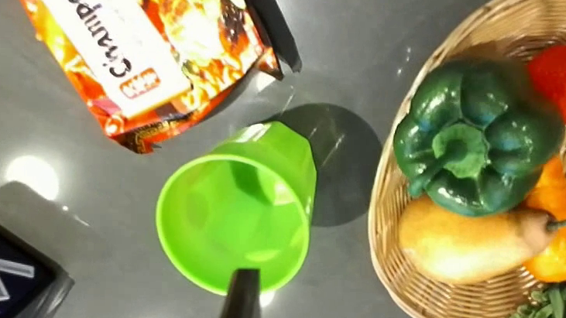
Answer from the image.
In the photo, is the green cup further right or further left than the green pepper?
Answer: left
State which way the orange gourd-like vegetable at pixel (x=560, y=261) must move sideways for it to be horizontally centred in the photo.
Answer: left
Is the green pepper positioned nearer to the camera than the green cup, or farther away from it? Answer with closer or farther.
Answer: closer
Considering only width, is the green pepper too wide to pass between fingers opened to 0.11 m?
Answer: nope
